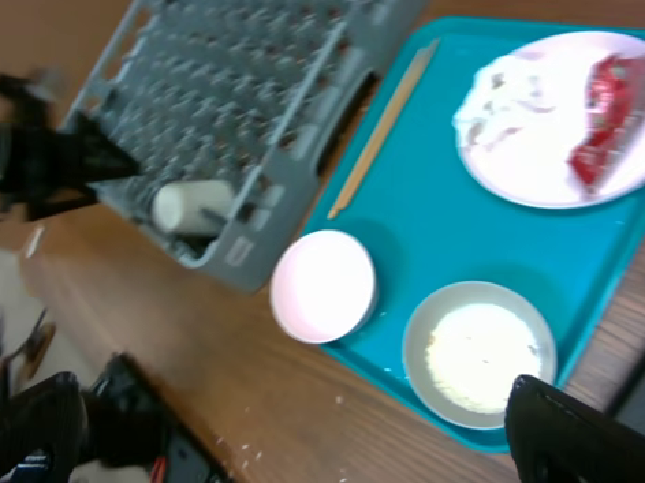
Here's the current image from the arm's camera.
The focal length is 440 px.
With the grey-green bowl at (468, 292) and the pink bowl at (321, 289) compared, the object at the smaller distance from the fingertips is the grey-green bowl.
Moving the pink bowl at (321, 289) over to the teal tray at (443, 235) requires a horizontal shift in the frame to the right.
